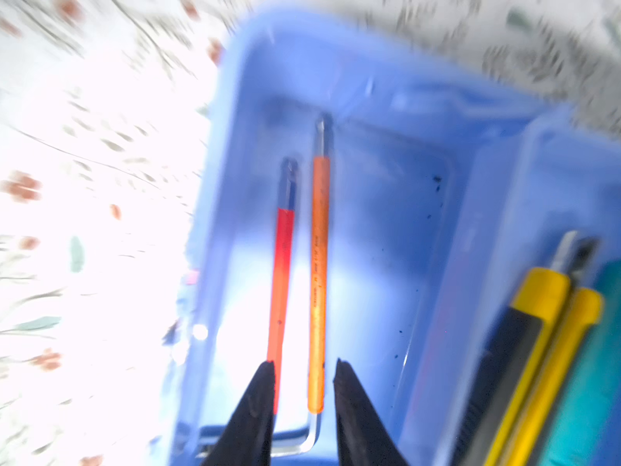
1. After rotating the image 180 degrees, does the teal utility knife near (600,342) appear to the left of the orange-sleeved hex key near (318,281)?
yes
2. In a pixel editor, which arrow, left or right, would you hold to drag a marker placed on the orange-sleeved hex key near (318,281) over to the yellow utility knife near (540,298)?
right
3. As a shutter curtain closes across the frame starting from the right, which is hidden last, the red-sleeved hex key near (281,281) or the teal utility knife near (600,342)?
the red-sleeved hex key
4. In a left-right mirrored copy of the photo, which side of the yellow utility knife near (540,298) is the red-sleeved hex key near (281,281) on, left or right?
right
